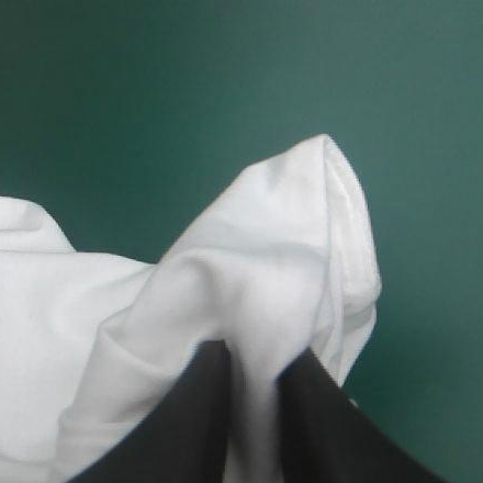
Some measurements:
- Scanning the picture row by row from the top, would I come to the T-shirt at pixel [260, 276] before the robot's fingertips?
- yes
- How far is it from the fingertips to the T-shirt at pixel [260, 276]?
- 29 mm
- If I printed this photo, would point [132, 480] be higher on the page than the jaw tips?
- no
